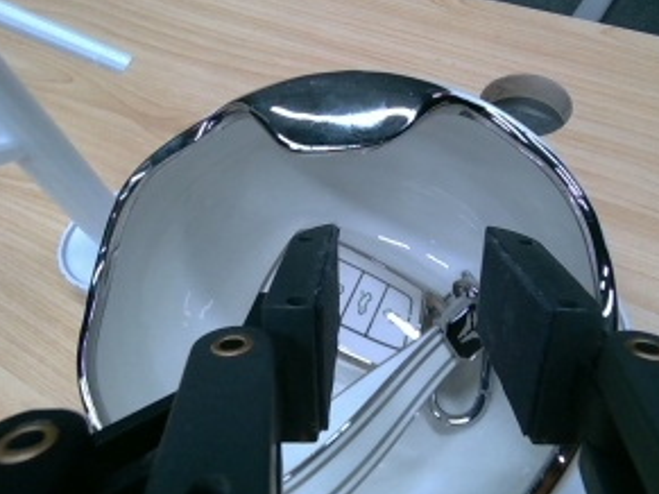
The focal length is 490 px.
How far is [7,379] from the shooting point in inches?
8.94

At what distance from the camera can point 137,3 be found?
0.375 m

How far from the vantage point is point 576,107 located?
0.257m

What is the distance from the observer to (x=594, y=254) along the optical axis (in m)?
0.110

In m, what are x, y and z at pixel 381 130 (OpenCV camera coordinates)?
(0.012, -0.026, 0.110)

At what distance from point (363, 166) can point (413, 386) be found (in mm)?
73

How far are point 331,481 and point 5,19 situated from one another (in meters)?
0.155

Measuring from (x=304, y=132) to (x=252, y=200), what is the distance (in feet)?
0.186

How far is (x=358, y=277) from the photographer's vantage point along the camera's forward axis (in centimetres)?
17.6

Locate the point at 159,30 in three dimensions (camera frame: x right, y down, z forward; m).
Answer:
(-0.117, -0.150, 0.353)

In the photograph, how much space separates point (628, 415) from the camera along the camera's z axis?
5.8cm

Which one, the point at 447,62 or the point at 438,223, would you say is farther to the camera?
the point at 447,62

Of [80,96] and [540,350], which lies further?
[80,96]

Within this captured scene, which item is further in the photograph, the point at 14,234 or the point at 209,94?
the point at 209,94

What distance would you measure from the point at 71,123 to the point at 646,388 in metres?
0.336

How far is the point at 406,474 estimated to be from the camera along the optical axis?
15.1 cm

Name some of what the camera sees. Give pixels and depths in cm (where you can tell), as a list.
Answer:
- white key fob [374, 309]: 17.0 cm
- metal ring [463, 402]

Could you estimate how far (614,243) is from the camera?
212 mm
